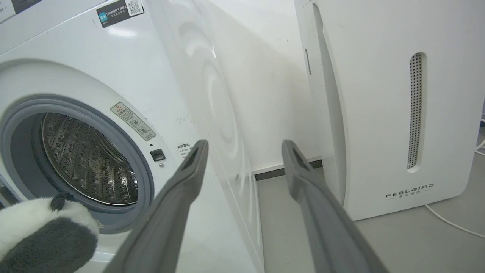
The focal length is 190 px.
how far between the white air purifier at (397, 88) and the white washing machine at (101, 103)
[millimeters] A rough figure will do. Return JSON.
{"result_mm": 608}
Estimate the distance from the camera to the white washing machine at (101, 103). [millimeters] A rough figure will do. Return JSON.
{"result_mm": 316}
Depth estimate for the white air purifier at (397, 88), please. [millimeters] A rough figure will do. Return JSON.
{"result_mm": 415}
